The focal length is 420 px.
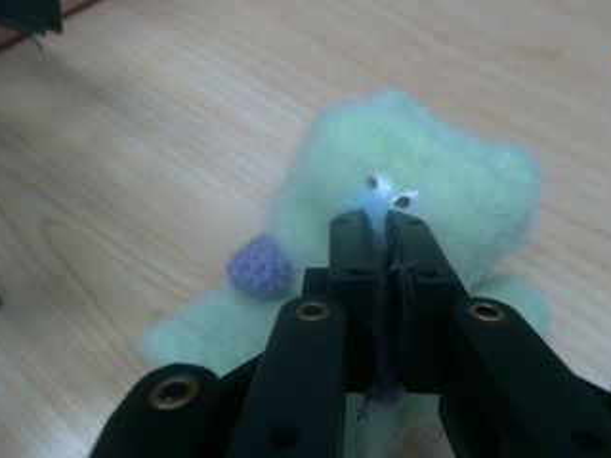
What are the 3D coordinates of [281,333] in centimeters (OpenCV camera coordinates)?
(-0.4, 1.6, 6.4)

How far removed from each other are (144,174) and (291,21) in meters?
0.117

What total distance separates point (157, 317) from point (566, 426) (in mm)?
123

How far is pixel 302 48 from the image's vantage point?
8.30 inches

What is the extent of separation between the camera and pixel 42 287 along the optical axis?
14.7 centimetres

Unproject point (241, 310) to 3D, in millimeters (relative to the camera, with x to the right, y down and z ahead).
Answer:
(-18, 23, 119)

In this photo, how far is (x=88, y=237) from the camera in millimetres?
156

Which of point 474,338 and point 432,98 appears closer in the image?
point 474,338

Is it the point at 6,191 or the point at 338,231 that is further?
the point at 6,191

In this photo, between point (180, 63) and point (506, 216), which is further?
point (180, 63)

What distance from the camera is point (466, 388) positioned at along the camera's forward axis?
64mm

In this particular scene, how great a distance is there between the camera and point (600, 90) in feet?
0.641

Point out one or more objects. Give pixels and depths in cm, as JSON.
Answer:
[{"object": "eyes", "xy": [403, 201], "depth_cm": 9.0}]

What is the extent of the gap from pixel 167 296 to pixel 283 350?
3.72 inches

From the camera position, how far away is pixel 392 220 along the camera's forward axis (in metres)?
0.087

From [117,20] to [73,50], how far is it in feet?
0.097

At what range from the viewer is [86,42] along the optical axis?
212 millimetres

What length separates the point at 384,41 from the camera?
214 mm
